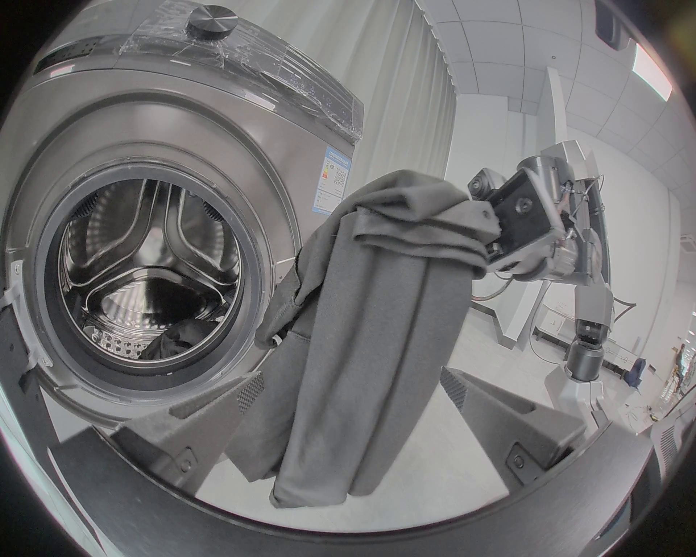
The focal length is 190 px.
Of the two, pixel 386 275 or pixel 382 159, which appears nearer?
pixel 386 275

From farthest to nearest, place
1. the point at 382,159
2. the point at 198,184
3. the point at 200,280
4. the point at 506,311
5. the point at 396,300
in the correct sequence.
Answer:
the point at 506,311 > the point at 382,159 > the point at 200,280 > the point at 198,184 > the point at 396,300

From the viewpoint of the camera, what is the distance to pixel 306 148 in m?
0.24

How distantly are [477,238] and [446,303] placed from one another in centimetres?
5.0

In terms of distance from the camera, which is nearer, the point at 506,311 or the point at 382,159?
the point at 382,159

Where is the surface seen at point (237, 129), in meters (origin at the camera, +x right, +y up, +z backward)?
(-0.126, 0.170, -0.160)

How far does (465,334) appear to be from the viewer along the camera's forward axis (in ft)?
4.67

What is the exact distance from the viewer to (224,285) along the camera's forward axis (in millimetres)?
499

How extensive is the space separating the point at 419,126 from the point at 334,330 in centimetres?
180.0

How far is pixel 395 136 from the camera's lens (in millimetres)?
1040

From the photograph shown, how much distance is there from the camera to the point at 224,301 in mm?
513

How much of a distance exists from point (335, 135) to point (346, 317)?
11.76 inches

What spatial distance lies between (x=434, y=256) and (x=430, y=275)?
1.1 cm

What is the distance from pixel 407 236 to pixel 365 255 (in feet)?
0.08

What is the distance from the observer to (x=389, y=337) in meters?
0.10

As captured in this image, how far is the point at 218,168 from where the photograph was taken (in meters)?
0.17

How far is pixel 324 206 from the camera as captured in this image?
306 mm

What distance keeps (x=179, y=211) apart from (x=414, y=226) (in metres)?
0.51

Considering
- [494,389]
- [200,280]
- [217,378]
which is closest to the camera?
[494,389]

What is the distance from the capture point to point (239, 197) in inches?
8.05

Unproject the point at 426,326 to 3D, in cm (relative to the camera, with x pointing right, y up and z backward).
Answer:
(4.5, -2.8, -10.2)

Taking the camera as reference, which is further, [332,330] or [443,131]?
[443,131]

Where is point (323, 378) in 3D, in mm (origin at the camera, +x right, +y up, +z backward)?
(-15, -62, -108)
